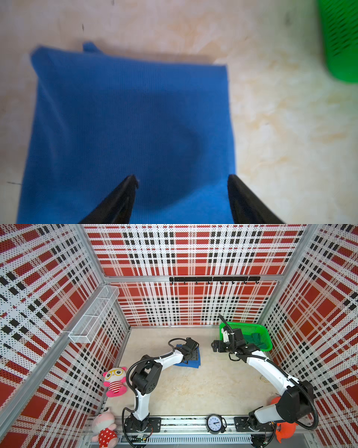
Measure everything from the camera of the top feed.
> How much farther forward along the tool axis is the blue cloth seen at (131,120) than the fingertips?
55 millimeters.
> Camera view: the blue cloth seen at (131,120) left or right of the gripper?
Left.
